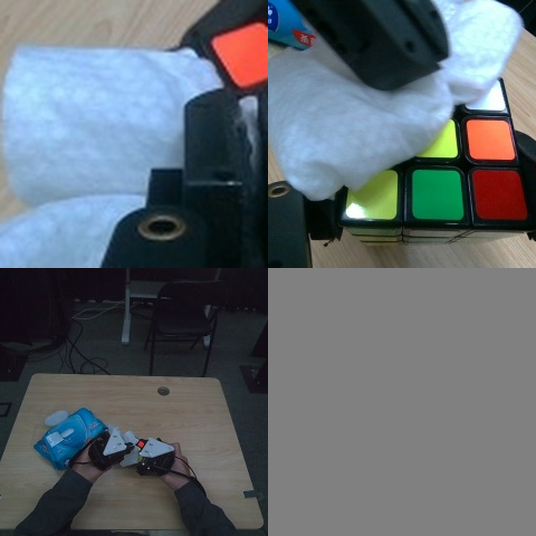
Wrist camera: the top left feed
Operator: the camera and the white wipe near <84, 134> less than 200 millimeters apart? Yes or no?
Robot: Yes.
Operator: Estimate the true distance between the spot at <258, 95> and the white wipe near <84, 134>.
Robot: 3.2 centimeters.
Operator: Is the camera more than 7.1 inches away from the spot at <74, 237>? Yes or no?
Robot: No.
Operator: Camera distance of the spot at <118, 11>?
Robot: 32.2 centimeters.
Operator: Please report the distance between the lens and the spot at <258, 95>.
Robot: 10.2 centimeters.
